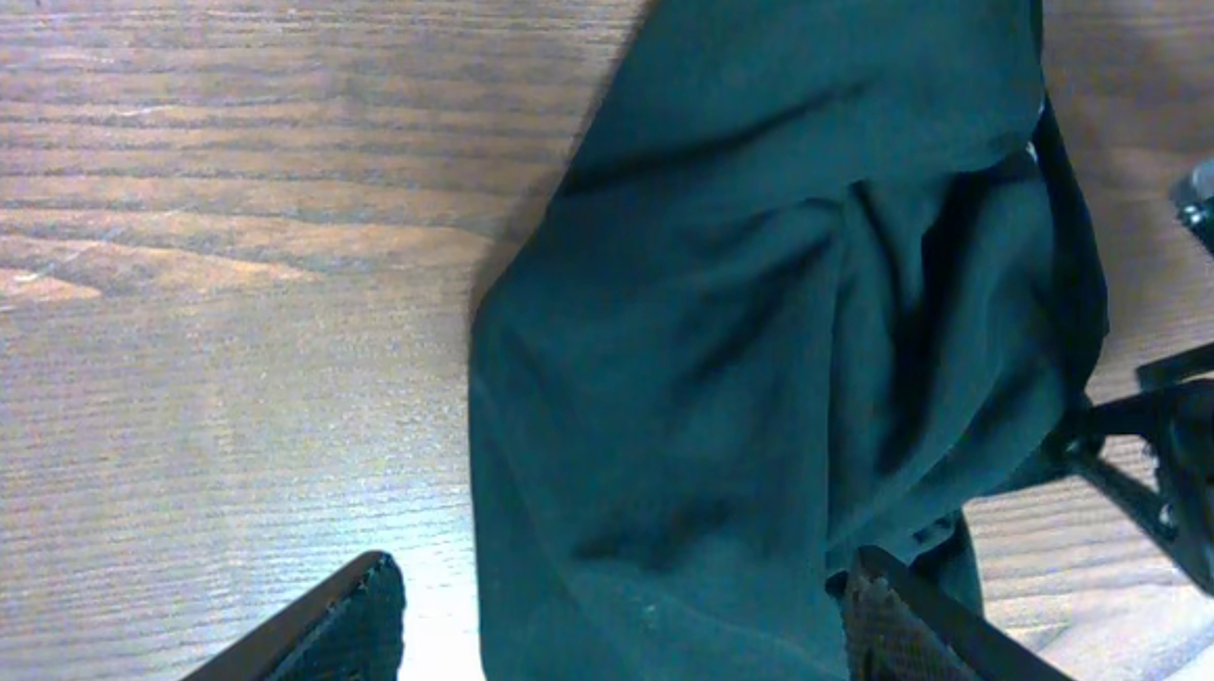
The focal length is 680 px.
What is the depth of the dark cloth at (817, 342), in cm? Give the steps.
Physical span ≈ 24.2 cm
Endpoints: (473, 342), (1100, 342)
Span in pixels = 1100 − 473 = 627 px
Depth = focal length × physical span / span in pixels = 680 × 24.2 / 627 = 26.2 cm
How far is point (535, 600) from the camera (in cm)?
24.1
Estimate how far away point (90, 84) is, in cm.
25.1
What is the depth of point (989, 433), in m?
0.242
